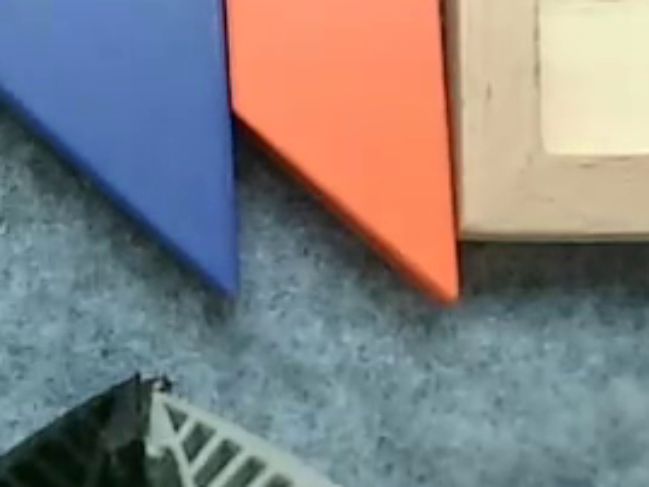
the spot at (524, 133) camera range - 5.2 in.
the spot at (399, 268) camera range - 5.3 in.
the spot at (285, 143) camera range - 5.0 in.
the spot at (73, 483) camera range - 4.2 in.
